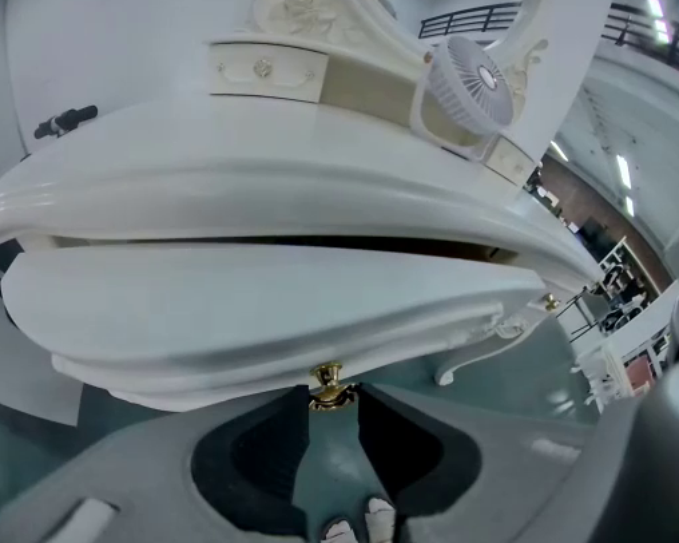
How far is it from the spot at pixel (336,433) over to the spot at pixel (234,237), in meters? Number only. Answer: 0.805
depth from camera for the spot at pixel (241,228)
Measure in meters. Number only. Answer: 0.072
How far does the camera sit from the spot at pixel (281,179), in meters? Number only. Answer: 0.064
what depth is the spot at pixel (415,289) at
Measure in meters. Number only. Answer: 0.099
